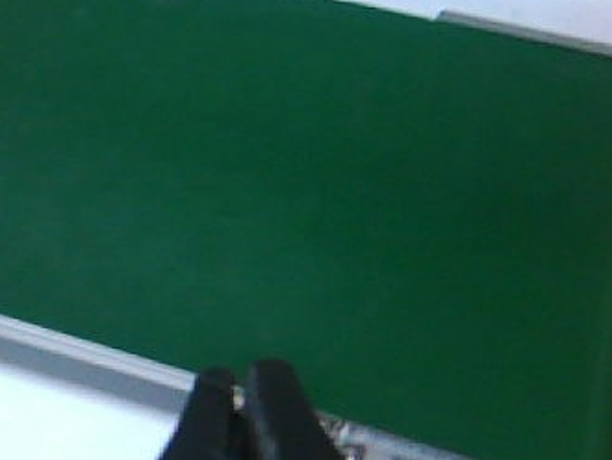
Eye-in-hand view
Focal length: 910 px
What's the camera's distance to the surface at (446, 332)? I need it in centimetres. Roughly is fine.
~28cm
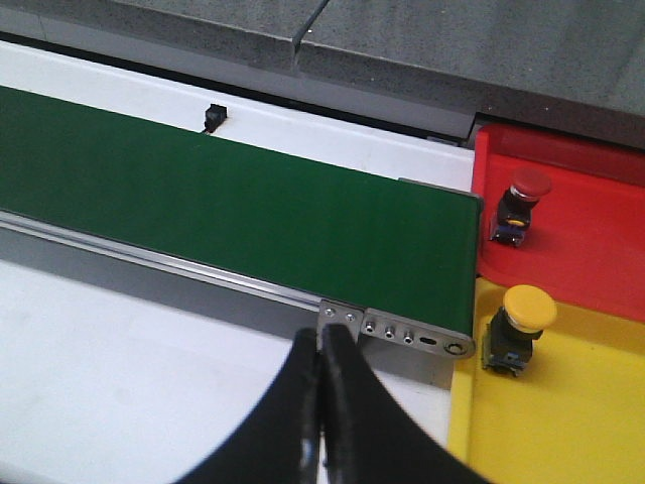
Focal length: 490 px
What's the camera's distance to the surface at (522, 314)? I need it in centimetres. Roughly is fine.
~35cm
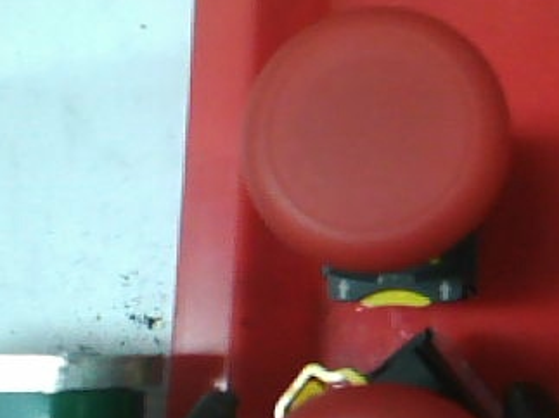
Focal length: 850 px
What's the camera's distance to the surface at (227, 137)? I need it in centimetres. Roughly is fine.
~17cm
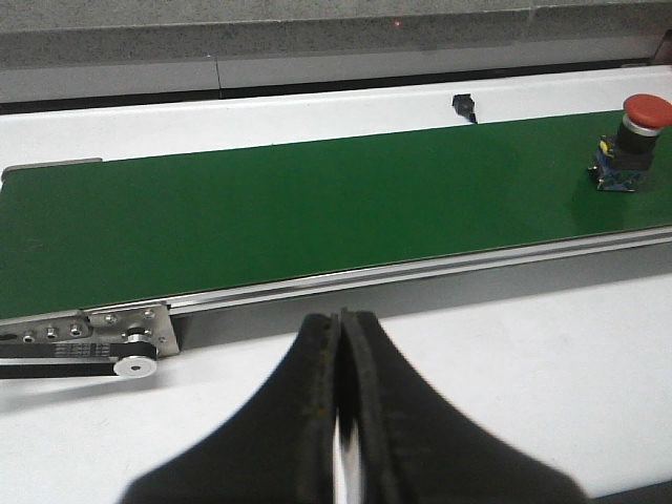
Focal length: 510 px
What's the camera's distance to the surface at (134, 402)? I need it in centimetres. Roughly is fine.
~37cm
